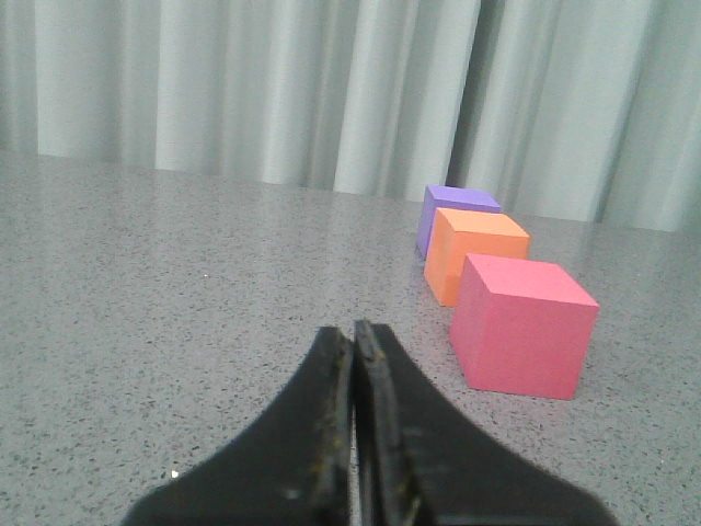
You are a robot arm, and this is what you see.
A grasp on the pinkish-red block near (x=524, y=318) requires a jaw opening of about 80 mm.
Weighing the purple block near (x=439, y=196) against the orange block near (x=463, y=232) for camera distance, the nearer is the orange block.
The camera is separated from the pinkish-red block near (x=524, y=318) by 293 mm.
